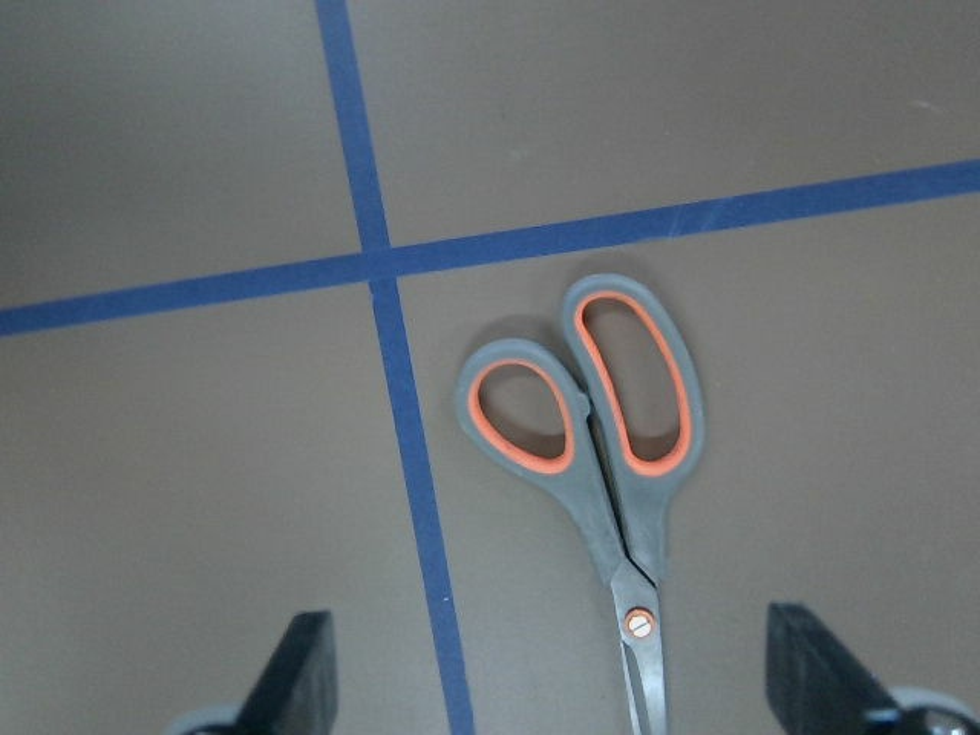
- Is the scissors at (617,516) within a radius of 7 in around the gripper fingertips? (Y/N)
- Y
